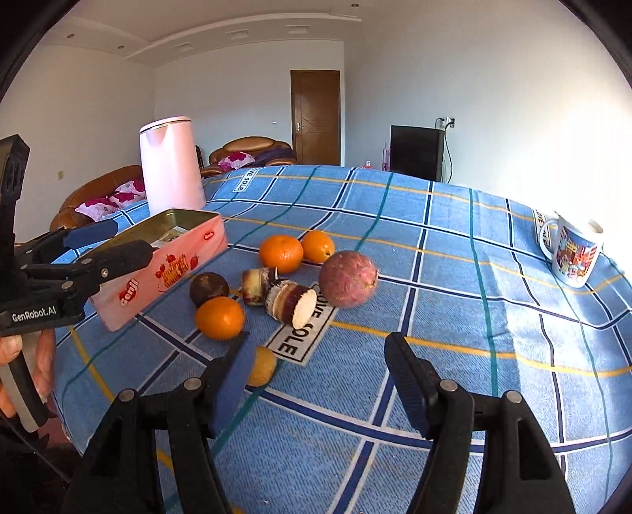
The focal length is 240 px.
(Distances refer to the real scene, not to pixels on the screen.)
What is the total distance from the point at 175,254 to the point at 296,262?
0.138m

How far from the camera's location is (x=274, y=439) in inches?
4.54

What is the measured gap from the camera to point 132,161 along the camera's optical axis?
8.904ft

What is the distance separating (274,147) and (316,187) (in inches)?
142.45

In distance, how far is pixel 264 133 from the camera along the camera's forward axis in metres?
3.752

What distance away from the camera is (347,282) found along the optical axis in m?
0.188

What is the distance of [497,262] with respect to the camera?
26.5 cm

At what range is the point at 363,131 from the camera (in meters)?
3.048

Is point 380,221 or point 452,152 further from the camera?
point 452,152

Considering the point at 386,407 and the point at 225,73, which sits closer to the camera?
the point at 386,407

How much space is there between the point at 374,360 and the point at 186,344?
149 mm

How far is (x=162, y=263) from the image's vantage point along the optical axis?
22.3cm

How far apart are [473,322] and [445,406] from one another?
15.6cm

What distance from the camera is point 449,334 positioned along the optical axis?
0.176 m

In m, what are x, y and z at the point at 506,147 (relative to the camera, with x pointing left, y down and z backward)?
(-1.018, -0.675, -0.886)

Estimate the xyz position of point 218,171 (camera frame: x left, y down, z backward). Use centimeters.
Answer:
(146.0, -145.7, -309.0)

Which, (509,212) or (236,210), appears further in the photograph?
(236,210)
